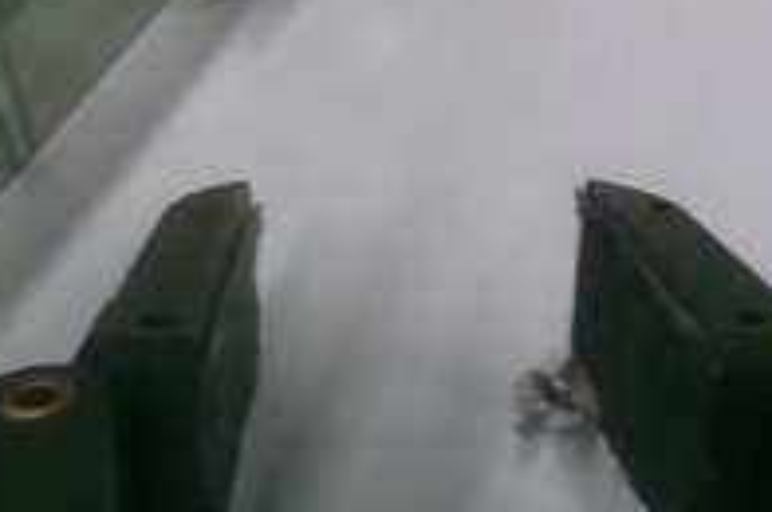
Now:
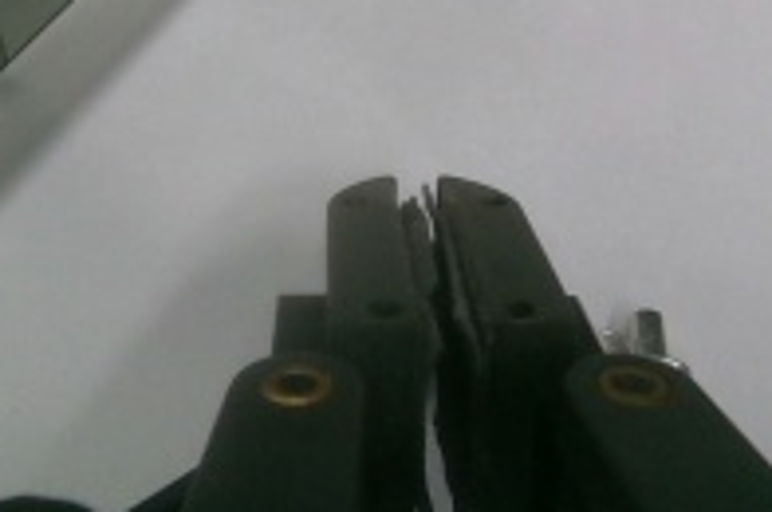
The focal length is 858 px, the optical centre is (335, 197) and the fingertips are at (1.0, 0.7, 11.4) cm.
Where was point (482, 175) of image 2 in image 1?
[491, 227]
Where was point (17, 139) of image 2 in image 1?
[50, 222]
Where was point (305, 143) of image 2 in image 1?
[322, 211]
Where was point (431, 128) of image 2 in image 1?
[440, 187]
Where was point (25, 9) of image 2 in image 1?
[50, 96]
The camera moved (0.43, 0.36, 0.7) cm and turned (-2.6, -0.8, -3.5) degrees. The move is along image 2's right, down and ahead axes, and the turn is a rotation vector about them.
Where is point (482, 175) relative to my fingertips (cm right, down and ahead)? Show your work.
In image 1: (491, 227)
Lens distortion: small
Corrected for the turn = (491, 227) rotated by (2.6, 0.8, 3.5) degrees = (502, 198)
Disparity in y = 198 − 175 = 23 px
Pixels from centre = 198 − 197 = 1 px
Depth = (focal length × move down − pixels from centre × move ahead) / disparity = (858 × 0.36 − 1 × 0.7) / 23 = (308.88 − 0.7) / 23 = 308.18 / 23 = 13.4 cm
Right of the camera = (x − centre x) × depth / focal length = (482 − 335) × 13.4 / 858 = 2.3 cm
Down from the camera = (y − centre y) × depth / focal length = (175 − 197) × 13.4 / 858 = -0.3 cm
Offset = (right, down, depth) − fingertips = (2.3, -0.3, 13.4) − (1.0, 0.7, 11.4) = (1.3, -1.0, 2.0) cm
Would the fingertips close on that exact spot? no
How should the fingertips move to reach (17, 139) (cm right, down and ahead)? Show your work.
In image 1: (50, 222)
Lens distortion: small
Corrected for the turn = (50, 222) rotated by (2.6, 0.8, 3.5) degrees = (63, 166)
Disparity in x = 63 − 17 = 46 px
Pixels from centre = 63 − 335 = -272 px
Depth = (focal length × move right − pixels from centre × move ahead) / disparity = (858 × 0.43 − (-272) × 0.7) / 46 = (368.94 − (-190.4)) / 46 = 559.34 / 46 = 12.2 cm
Right of the camera = (x − centre x) × depth / focal length = (17 − 335) × 12.2 / 858 = -4.5 cm
Down from the camera = (y − centre y) × depth / focal length = (139 − 197) × 12.2 / 858 = -0.8 cm
Offset = (right, down, depth) − fingertips = (-4.5, -0.8, 12.2) − (1.0, 0.7, 11.4) = (-5.5, -1.5, 0.8) cm
Would the fingertips close on that exact spot? no
